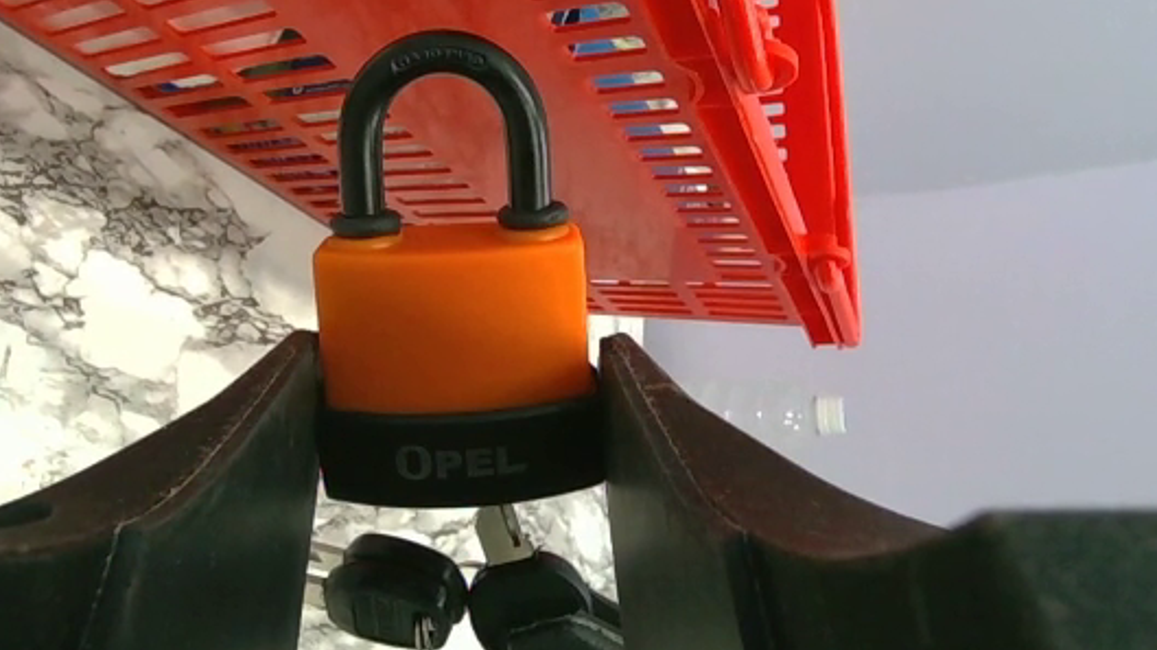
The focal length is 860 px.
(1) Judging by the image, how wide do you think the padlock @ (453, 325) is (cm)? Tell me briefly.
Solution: Maybe 4.0 centimeters.
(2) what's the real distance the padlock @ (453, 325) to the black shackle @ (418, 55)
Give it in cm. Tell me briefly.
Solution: About 3.9 centimeters, straight-line.
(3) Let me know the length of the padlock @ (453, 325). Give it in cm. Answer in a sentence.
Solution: It comes to about 7.0 centimeters.
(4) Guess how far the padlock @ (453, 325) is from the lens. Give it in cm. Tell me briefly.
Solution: Depth: 12.6 centimeters.
